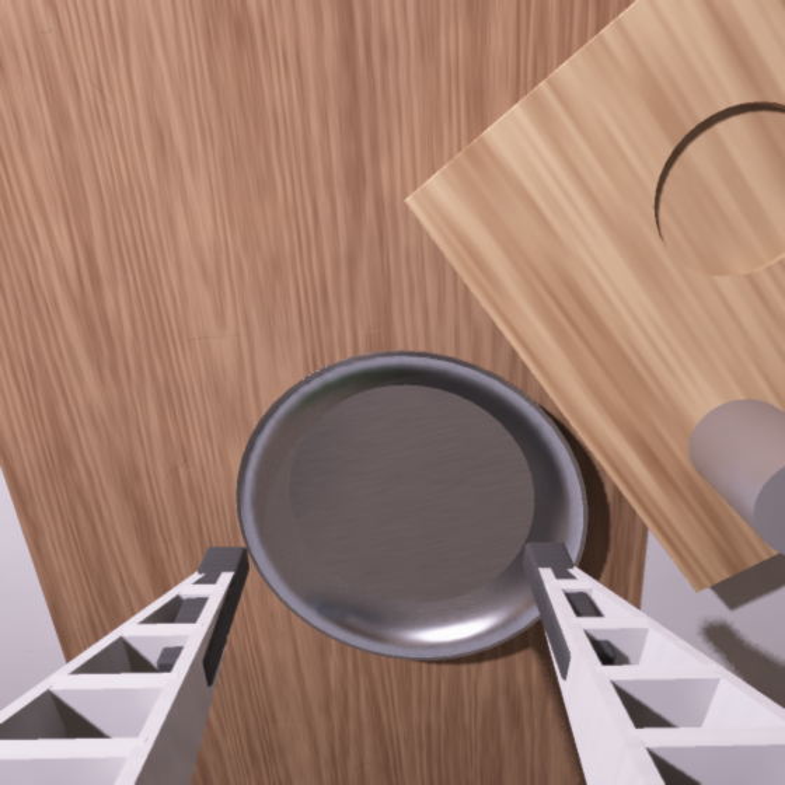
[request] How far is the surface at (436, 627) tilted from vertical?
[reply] 55°
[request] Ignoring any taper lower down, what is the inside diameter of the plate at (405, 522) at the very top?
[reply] 0.16 meters
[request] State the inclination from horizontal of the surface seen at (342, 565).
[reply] 0°
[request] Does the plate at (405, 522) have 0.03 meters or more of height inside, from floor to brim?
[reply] no
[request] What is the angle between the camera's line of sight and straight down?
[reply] 20°
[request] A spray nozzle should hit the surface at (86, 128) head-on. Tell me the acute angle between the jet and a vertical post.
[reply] 0°
